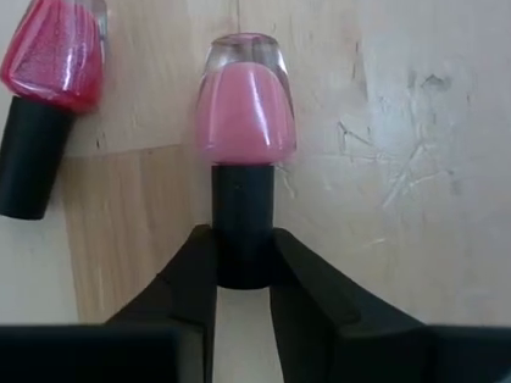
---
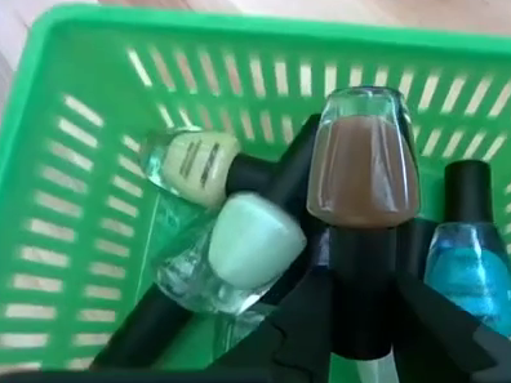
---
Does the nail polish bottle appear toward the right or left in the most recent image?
right
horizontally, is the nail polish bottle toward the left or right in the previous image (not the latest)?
left
